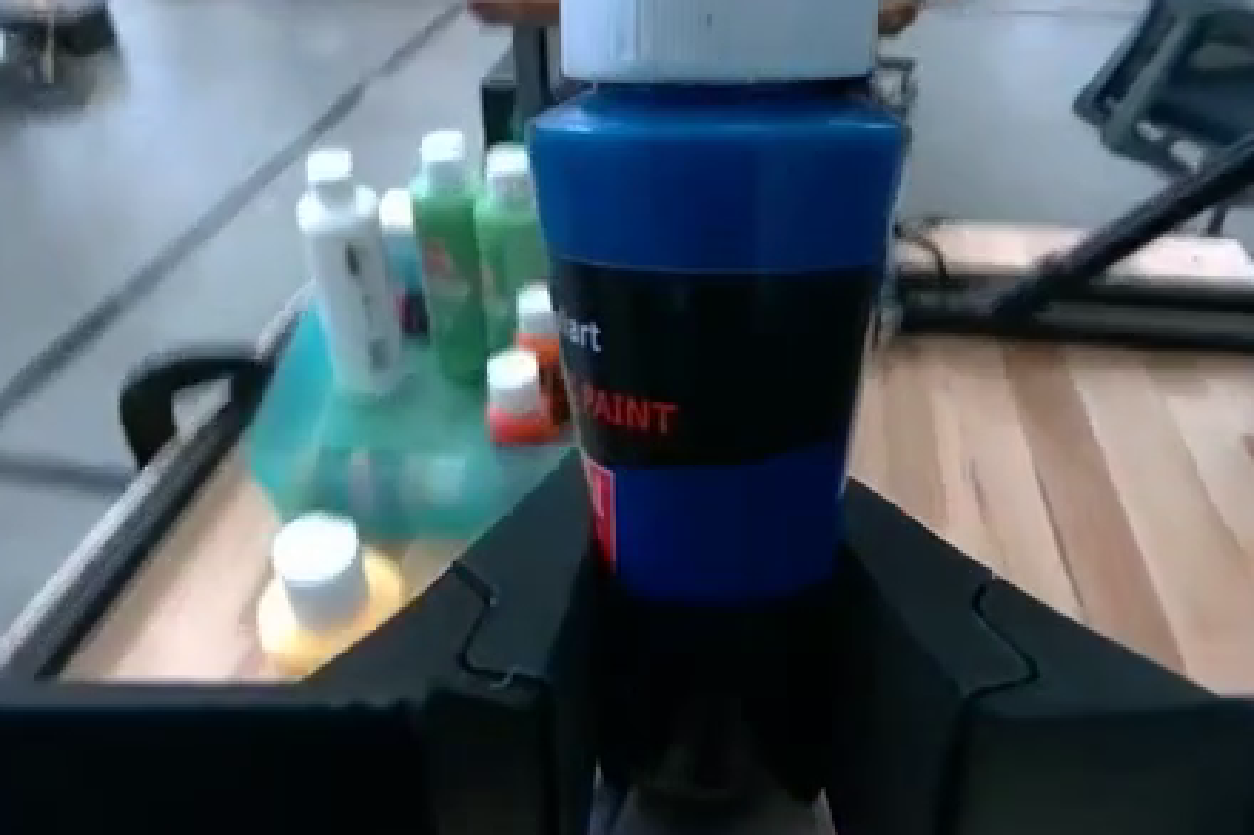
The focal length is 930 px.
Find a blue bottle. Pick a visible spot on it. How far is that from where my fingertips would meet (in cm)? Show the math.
Where the fingertips would meet: at (696, 514), depth ≈ 11.0 cm
Blue bottle: at (713, 189), depth ≈ 6.5 cm
Forward = object depth - fingertip depth = 6.5 - 11.0 = -4.5 cm
Right of the fingertips ≈ -0.3 cm
Down from the fingertips ≈ -3.1 cm
Distance = √(forward² + right² + down²) = √((-4.5)² + (-0.3)² + (-3.1)²) = 5.5 cm
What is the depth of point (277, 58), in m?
4.078
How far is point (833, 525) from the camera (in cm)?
8.2
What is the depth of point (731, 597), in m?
0.077
